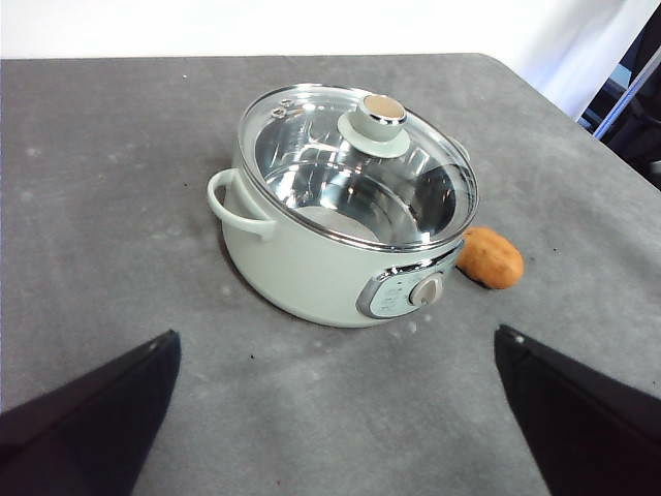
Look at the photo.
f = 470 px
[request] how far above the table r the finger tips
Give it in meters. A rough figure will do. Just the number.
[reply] 0.28
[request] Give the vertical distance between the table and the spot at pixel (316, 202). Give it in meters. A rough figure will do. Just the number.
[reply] 0.02
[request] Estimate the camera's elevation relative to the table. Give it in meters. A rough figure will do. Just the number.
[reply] 0.40
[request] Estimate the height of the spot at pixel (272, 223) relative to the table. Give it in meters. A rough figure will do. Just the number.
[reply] 0.12
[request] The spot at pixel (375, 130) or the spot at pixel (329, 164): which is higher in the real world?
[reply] spot at pixel (375, 130)
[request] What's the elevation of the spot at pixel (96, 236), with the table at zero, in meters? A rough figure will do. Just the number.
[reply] 0.00
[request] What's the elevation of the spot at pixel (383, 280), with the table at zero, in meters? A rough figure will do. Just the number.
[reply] 0.11
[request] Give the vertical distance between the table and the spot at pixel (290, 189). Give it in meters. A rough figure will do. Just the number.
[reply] 0.05
